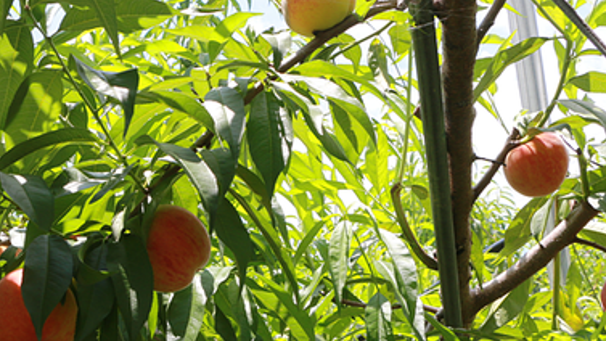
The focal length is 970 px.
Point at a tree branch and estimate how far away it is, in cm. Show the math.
Pixel: (534, 258)
Opposite edges: (471, 309), (593, 208)
Apparent size = sqrt((593 - 471)^2 + (309 - 208)^2) = 158 px
Physical size: about 18.8 cm
Depth = focal length * physical size / apparent size = 970 * 18.8 / 158 = 115.4 cm
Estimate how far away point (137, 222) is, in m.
0.791
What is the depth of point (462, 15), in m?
0.947
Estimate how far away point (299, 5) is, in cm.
102.7
